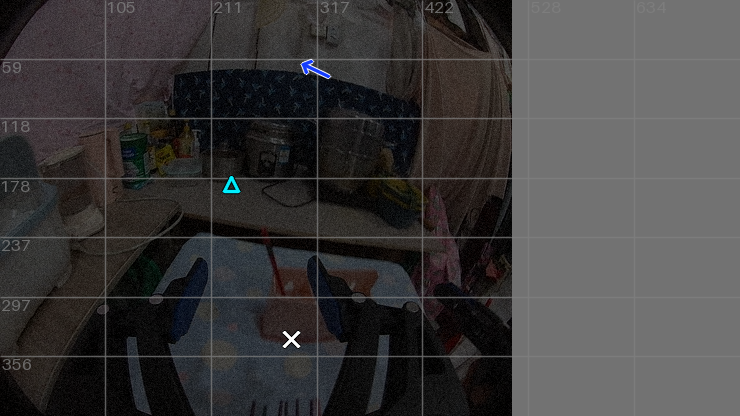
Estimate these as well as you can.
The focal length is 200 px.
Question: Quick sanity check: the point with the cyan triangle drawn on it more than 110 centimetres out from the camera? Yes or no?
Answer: No

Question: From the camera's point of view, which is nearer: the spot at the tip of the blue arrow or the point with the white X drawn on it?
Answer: The point with the white X drawn on it

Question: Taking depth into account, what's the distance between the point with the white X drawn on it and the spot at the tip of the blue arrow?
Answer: 121.4 centimetres

